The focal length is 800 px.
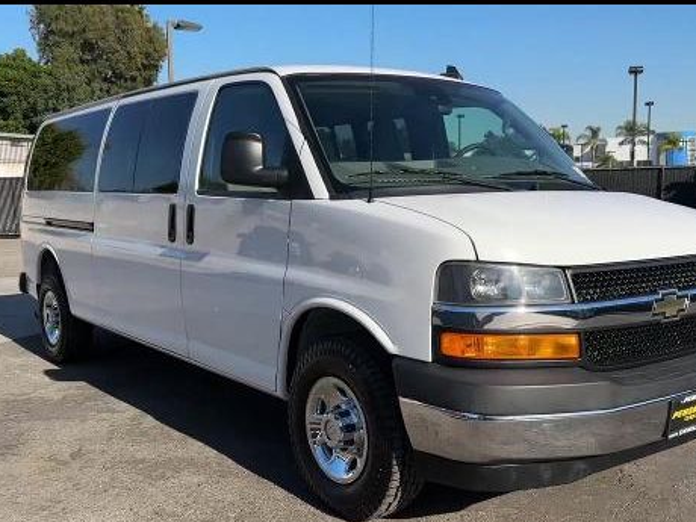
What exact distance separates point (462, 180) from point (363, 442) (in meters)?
1.36

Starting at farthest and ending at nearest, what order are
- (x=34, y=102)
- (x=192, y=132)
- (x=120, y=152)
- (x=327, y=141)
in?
(x=34, y=102) > (x=120, y=152) > (x=192, y=132) > (x=327, y=141)

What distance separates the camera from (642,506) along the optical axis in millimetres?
3829

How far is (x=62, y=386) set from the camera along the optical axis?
6406 millimetres

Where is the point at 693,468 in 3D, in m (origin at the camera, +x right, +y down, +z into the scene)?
(1.88, 1.13, 4.32)

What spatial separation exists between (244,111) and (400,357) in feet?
6.10

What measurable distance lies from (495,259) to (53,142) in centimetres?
548

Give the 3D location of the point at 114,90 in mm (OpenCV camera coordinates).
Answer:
(-14664, -10723, 50522)

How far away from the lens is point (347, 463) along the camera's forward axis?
3.70 metres

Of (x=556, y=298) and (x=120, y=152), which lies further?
(x=120, y=152)

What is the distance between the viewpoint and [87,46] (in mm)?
49994

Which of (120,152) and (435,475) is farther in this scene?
(120,152)

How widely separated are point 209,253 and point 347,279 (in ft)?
4.08

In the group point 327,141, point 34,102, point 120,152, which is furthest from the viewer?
point 34,102

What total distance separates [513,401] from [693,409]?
91 centimetres

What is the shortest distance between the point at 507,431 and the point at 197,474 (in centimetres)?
205

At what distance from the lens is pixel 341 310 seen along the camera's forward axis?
3555mm

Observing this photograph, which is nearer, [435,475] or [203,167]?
[435,475]

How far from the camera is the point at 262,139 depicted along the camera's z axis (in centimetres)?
402

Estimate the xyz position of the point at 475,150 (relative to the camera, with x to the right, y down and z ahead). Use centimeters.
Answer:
(70, -60, 439)

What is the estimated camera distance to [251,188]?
4.18m

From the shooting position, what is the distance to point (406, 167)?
4.07m

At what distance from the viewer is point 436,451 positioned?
10.4 ft
